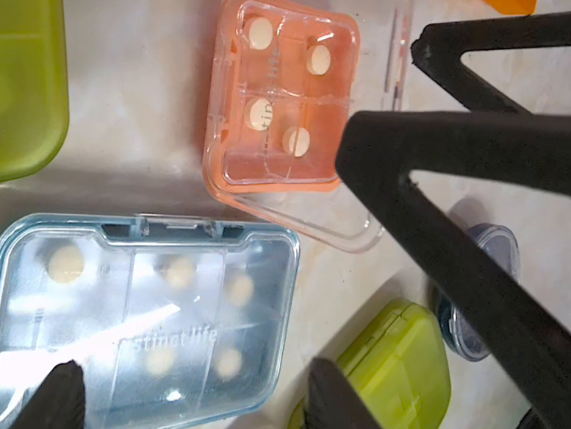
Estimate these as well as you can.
For this image, determine the depth of the spot at <101, 252>.
I'd estimate 14.2 centimeters.
is the spot at <337, 330> nearer to camera compared to the spot at <131, 192>
no
Which one is less deep in the scene, the spot at <513, 292> or the spot at <396, 380>?
It looks like the spot at <513, 292> is nearer.
Which is the far one, the spot at <273, 349> or the spot at <531, 320>?
The spot at <273, 349>.
Quick check: how far is the spot at <273, 349> from the spot at <531, 320>?
~11.2 centimeters
For the log: distance between the spot at <101, 252> and the spot at <131, 192>?
roughly 2.9 centimeters
